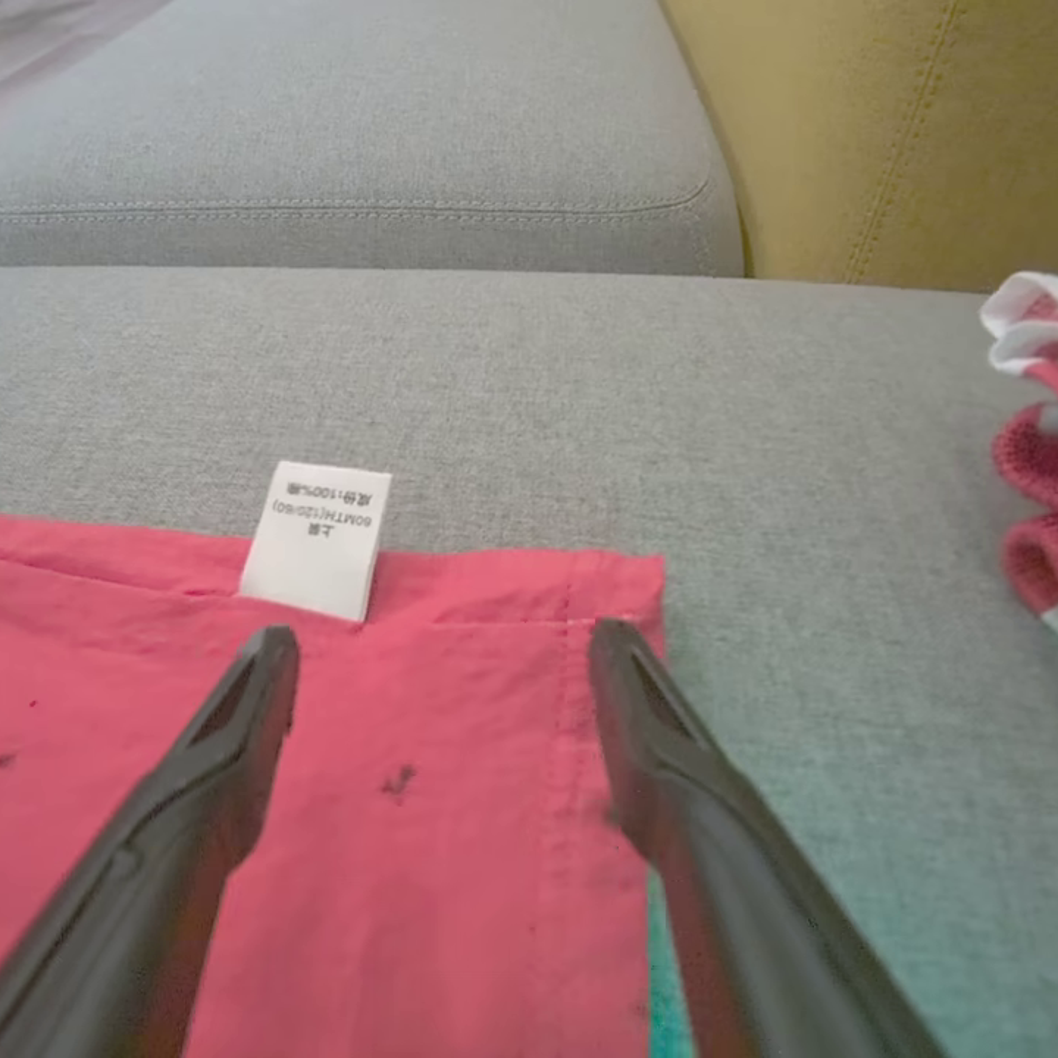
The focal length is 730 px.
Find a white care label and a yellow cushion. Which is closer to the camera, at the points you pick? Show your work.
White care label: at (316, 535), depth ≈ 15.3 cm
Yellow cushion: at (1035, 134), depth ≈ 30.7 cm
Depths: 15.3 < 30.7
Closer to the camera: white care label
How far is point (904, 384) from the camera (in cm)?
20.9
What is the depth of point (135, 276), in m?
0.28
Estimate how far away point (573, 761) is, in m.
0.13
